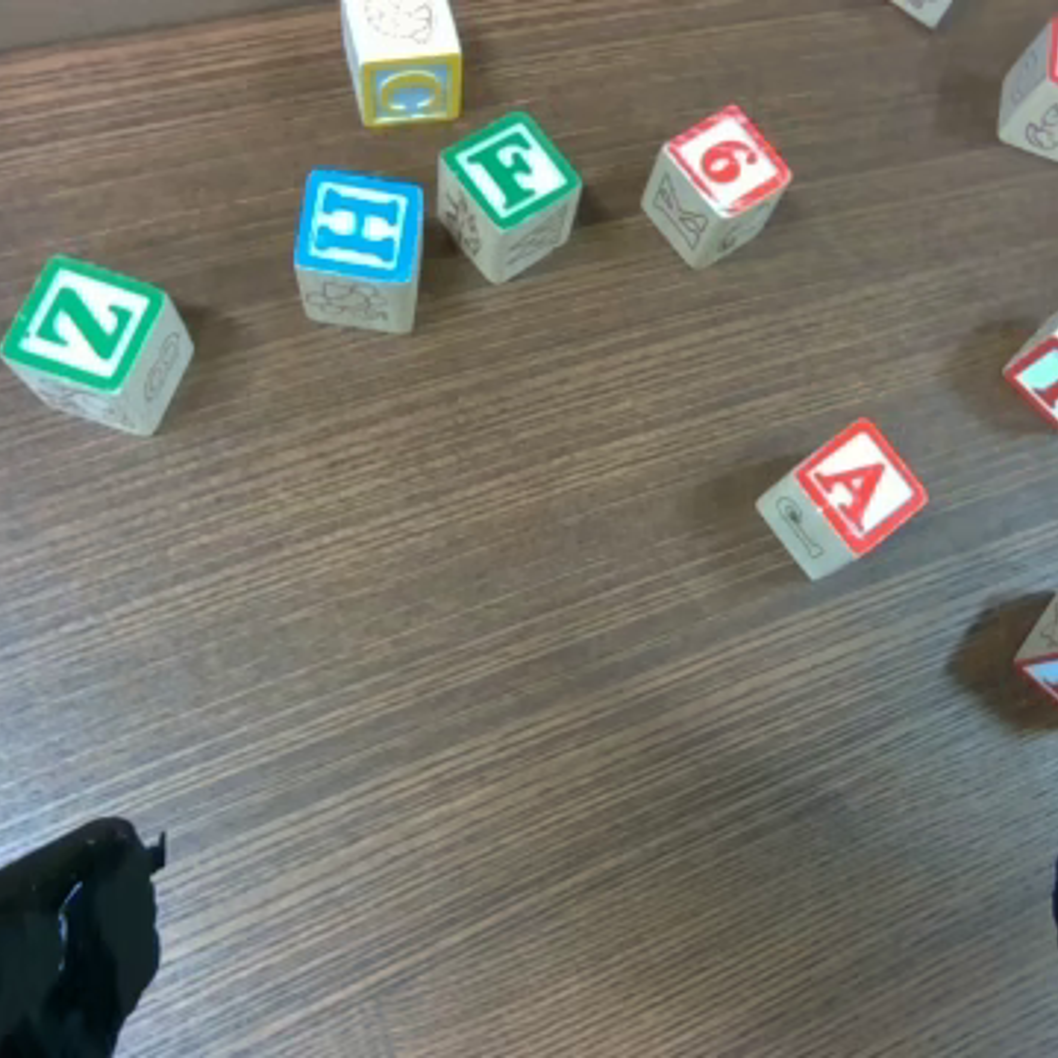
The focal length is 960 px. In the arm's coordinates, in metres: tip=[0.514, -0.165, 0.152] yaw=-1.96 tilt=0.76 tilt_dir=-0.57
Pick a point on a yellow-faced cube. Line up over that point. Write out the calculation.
Yellow-faced cube: at (392, 92)
Where the gripper would land: (512, 836)
Gap right in the picture ~ -0.046 m
Gap up in the picture ~ 0.205 m
Picture right, in the arm's axes = (cos(yaw), sin(yaw)) = (cos(-1.96), sin(-1.96)) = (-0.379, -0.925)
Picture up, in the arm's axes = (-sin(yaw), cos(yaw)) = (0.925, -0.379)
Move = gap right * picture right + gap up * picture up = -0.046 * (-0.379, -0.925) + 0.205 * (0.925, -0.379) = (0.207, -0.035) m
New position = tip + move = (0.514, -0.165) + (0.207, -0.035) = (0.721, -0.200) m
Length of the move = sqrt(0.207**2 + (-0.035)**2) = 0.210 m
Already lined up (within 0.02 m)? 0.210 >= 0.02, so no
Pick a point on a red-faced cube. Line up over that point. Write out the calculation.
Red-faced cube: at (718, 177)
Where the gripper would land: (512, 836)
Gap right in the picture ~ 0.048 m
Gap up in the picture ~ 0.180 m
Picture right, in the arm's axes = (cos(yaw), sin(yaw)) = (cos(-1.96), sin(-1.96)) = (-0.379, -0.925)
Picture up, in the arm's axes = (-sin(yaw), cos(yaw)) = (0.925, -0.379)
Move = gap right * picture right + gap up * picture up = 0.048 * (-0.379, -0.925) + 0.180 * (0.925, -0.379) = (0.148, -0.113) m
New position = tip + move = (0.514, -0.165) + (0.148, -0.113) = (0.662, -0.278) m
Length of the move = sqrt(0.148**2 + (-0.113)**2) = 0.186 m
Already lined up (within 0.02 m)? 0.186 >= 0.02, so no
